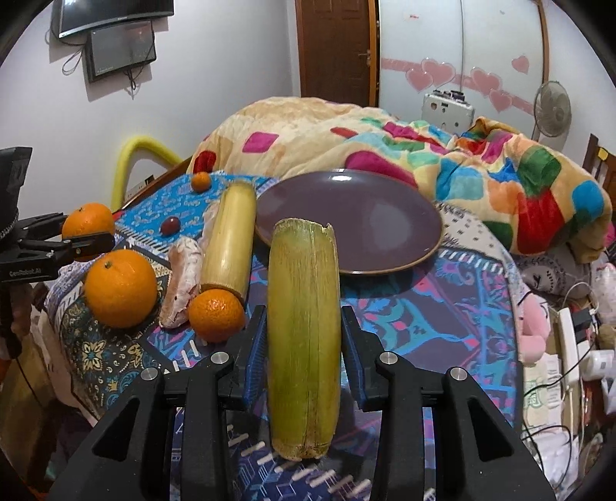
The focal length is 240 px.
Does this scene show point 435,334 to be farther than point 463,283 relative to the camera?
No

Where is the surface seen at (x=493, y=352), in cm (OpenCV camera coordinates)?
(14.2, 7.1, 12.1)

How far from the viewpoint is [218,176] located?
0.368 metres

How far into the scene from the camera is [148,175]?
3.710ft

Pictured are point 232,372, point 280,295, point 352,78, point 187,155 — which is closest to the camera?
point 232,372

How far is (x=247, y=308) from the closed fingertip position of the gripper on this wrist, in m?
0.058

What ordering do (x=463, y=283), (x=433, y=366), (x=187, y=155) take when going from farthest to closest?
(x=187, y=155) > (x=463, y=283) > (x=433, y=366)

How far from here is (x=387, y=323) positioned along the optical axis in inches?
6.13

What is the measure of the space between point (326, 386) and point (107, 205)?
1.347m

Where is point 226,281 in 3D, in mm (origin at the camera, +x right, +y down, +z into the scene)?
(-49, 17, 152)

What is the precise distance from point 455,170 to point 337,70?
7.735 ft

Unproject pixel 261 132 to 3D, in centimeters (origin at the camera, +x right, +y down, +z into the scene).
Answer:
(-11.1, -34.6, 60.0)

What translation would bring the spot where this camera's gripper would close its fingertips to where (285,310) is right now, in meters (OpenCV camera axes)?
(-0.008, -0.014, -0.031)

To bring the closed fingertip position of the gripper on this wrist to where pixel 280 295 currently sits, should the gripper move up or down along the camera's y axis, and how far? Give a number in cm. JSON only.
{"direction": "up", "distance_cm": 1.9}

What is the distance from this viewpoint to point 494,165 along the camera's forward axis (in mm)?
518

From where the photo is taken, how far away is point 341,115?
0.789 meters

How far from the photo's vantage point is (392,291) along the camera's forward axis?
0.176m

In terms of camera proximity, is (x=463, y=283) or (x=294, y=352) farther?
(x=463, y=283)

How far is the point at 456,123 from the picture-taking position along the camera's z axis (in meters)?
1.143

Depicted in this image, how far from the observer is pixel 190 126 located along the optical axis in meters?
1.293

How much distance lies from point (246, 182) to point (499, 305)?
10.00 inches

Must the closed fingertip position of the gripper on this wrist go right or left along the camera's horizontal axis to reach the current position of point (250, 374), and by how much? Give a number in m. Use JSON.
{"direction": "left", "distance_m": 0.019}

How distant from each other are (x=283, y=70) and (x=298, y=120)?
207.9 cm

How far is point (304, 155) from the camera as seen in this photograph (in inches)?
20.30

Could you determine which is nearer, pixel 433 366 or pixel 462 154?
pixel 433 366

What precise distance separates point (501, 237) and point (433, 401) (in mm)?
478

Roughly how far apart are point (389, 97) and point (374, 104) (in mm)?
142
